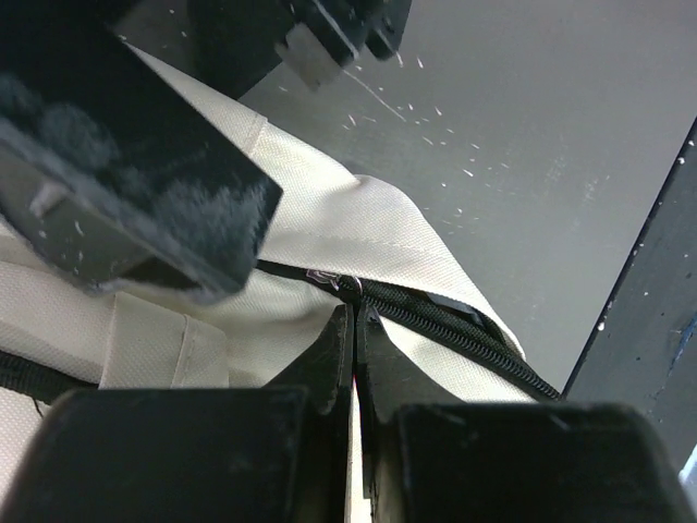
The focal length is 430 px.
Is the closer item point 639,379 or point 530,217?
point 530,217

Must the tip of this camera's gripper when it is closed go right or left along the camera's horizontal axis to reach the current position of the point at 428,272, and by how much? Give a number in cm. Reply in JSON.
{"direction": "right", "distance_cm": 2.4}

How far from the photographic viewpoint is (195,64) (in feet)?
0.554

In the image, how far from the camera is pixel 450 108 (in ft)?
0.650

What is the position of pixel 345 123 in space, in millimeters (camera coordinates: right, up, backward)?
(-4, 61, -188)

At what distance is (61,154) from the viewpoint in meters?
0.043

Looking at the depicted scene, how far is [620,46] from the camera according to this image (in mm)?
211

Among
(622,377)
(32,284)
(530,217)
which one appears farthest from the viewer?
(622,377)

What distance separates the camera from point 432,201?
20.7cm

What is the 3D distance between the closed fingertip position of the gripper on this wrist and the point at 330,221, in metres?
0.034

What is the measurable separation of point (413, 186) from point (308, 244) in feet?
0.261

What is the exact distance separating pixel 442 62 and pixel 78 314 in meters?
0.184

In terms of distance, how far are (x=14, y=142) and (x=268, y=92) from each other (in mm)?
148

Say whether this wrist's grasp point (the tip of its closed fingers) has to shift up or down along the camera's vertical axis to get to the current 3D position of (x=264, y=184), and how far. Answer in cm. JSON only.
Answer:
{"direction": "up", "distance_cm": 3.1}

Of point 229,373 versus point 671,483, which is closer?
point 671,483

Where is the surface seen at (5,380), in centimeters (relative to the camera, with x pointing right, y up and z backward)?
(-12.6, -4.3, -15.3)

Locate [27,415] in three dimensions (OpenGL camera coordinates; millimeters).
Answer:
(-122, -57, -157)

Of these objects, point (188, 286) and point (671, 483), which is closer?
point (671, 483)

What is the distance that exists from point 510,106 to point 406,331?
125 mm

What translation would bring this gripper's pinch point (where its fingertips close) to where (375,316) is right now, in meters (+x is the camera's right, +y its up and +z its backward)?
(0.006, 0.002, 0.018)

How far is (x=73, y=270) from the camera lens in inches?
3.79

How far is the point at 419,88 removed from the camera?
0.192 meters

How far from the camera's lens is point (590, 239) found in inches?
9.20

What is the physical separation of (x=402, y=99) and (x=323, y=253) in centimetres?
9.2

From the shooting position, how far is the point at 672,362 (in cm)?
26.6

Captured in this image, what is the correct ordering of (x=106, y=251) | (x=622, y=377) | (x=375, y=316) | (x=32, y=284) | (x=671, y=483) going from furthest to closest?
(x=622, y=377), (x=32, y=284), (x=375, y=316), (x=106, y=251), (x=671, y=483)

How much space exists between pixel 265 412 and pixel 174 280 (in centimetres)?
4.3
